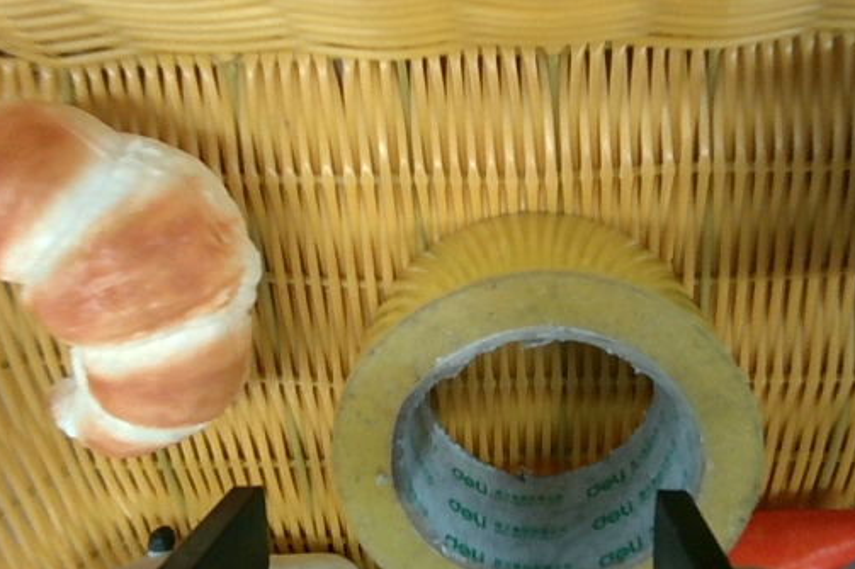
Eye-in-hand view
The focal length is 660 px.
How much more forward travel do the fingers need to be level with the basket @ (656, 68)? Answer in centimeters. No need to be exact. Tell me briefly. Around 2 cm forward.
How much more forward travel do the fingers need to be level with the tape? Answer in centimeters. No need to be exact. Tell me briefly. Around 3 cm forward.
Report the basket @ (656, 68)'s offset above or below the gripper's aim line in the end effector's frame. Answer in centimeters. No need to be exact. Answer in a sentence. Go 12 cm up.
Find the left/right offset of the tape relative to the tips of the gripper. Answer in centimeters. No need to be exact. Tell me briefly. For the tape: 1 cm to the right.
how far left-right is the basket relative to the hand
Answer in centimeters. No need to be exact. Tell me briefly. Estimate: 5 cm to the right.
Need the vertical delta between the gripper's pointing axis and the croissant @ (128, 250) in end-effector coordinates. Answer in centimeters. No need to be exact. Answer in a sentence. Go 7 cm up.
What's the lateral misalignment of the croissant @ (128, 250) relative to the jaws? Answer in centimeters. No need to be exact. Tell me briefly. Roughly 7 cm to the left.
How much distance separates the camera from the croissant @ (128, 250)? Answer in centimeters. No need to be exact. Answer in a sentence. The depth is 15 cm.
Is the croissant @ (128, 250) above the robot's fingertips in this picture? Yes.
